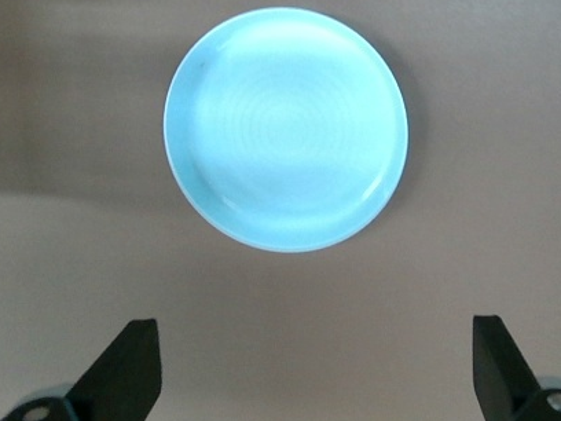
the plate width estimate - 7.4 in.
